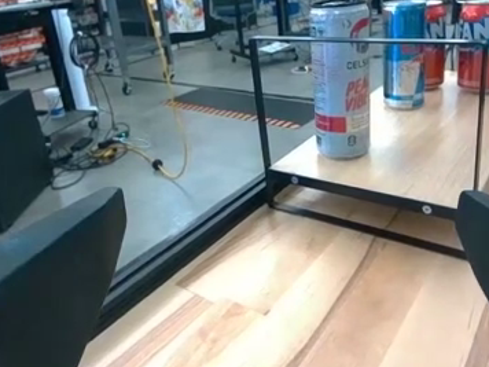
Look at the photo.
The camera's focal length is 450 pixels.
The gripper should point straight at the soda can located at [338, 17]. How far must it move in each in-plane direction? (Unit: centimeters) 6.8 centimeters to the right, then 1.4 centimeters up
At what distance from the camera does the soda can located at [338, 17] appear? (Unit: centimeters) approximately 41.2 centimeters
